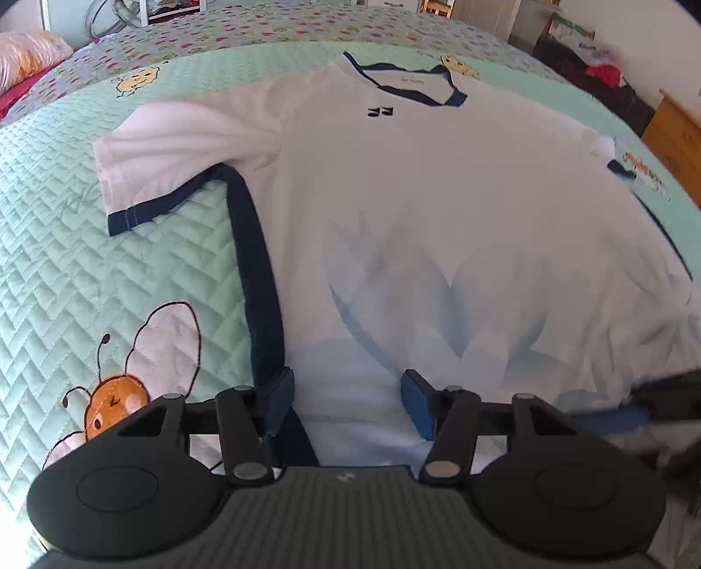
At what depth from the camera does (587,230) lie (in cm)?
23.8

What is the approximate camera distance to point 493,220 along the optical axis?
0.725 ft

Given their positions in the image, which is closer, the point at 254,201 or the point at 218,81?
the point at 254,201

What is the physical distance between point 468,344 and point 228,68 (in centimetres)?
46.2

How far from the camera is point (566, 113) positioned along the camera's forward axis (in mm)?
461

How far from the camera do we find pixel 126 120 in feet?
0.818

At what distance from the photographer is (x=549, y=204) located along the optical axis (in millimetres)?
248

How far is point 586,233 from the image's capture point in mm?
234

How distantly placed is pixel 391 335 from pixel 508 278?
0.092 m

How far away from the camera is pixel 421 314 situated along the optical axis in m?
0.171

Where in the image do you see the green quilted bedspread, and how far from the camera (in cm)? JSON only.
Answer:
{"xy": [110, 272], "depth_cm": 16.8}

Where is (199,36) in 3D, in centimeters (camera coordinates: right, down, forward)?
(-33.5, -58.6, 50.5)

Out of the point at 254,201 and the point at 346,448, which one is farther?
the point at 254,201

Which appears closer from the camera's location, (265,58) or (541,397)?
(541,397)

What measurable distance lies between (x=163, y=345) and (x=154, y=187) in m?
0.130

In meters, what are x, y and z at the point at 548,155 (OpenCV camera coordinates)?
(0.241, -0.166, 0.306)

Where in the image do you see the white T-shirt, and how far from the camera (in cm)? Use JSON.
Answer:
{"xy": [438, 210], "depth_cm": 21.8}

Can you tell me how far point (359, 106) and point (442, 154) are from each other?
108mm

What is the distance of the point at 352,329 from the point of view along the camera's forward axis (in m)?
0.162
